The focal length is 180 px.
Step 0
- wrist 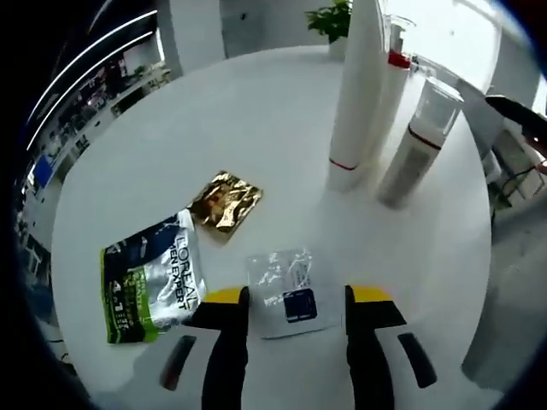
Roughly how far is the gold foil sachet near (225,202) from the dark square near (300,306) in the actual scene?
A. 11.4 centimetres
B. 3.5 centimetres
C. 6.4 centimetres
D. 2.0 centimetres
A.
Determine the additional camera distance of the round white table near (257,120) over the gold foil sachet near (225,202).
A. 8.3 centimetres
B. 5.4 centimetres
A.
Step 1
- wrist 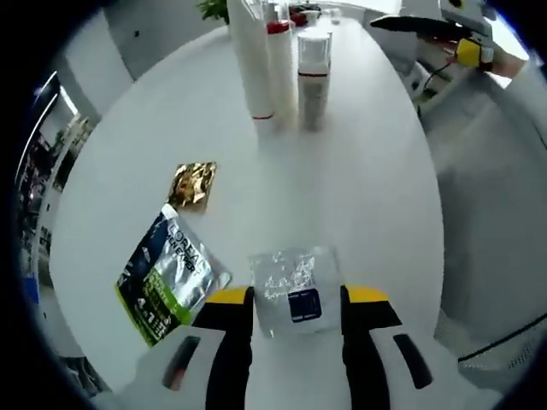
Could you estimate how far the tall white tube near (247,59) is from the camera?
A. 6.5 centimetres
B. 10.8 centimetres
B.
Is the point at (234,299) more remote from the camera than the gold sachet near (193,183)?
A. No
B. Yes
A.
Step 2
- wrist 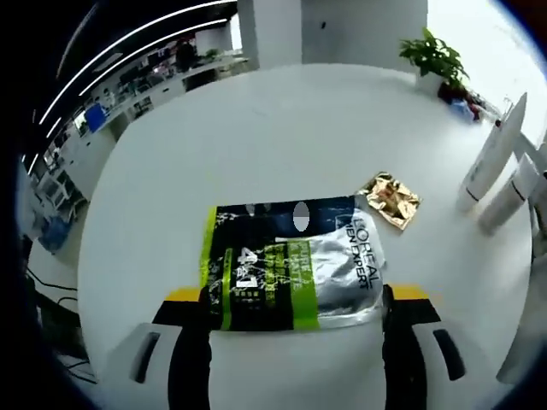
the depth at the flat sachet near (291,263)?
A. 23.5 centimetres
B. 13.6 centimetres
B.
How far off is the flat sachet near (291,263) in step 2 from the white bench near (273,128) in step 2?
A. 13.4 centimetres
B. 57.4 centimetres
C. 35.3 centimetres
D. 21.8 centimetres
D.
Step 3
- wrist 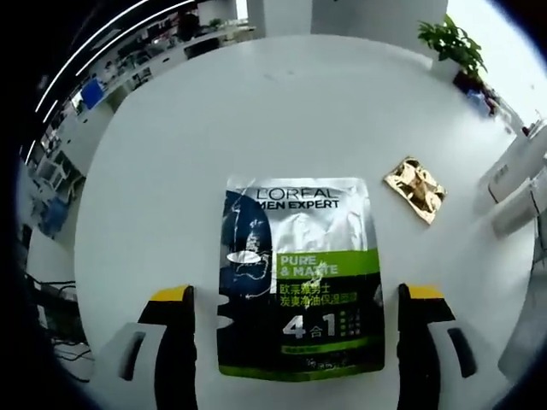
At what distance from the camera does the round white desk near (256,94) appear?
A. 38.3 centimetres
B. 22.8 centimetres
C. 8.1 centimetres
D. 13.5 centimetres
B.
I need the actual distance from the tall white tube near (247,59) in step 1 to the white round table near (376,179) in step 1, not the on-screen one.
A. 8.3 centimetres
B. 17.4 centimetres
B.
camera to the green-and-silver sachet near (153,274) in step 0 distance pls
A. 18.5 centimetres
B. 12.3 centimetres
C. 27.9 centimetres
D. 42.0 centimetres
B.
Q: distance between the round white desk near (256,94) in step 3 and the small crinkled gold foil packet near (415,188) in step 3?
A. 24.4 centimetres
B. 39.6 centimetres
A.
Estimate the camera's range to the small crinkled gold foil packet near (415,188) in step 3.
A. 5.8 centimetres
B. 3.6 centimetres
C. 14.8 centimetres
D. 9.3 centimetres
C.
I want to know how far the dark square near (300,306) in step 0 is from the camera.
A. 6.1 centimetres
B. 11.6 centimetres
B.
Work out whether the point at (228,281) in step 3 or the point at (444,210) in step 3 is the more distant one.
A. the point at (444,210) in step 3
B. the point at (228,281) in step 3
A.
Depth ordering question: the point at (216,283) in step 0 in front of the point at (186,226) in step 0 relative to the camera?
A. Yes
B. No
A.
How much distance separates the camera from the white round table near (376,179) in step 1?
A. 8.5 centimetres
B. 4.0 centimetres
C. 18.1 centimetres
C.
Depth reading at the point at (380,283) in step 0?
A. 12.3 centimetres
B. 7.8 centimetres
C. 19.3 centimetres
A.
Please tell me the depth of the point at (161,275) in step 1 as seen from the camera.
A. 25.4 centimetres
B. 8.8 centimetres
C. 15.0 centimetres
C.
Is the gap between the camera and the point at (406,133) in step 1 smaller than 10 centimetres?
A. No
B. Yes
A.
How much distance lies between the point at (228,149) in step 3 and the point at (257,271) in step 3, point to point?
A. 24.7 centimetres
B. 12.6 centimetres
B.
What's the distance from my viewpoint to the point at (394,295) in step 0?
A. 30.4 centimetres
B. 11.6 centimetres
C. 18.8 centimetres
B.
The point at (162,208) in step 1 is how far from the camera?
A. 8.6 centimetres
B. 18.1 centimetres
B.
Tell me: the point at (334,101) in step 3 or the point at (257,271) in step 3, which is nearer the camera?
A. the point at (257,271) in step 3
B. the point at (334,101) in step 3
A.
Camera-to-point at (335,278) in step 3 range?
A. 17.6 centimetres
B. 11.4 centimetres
B.
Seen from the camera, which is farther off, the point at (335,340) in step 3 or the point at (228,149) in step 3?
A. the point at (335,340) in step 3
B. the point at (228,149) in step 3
B.
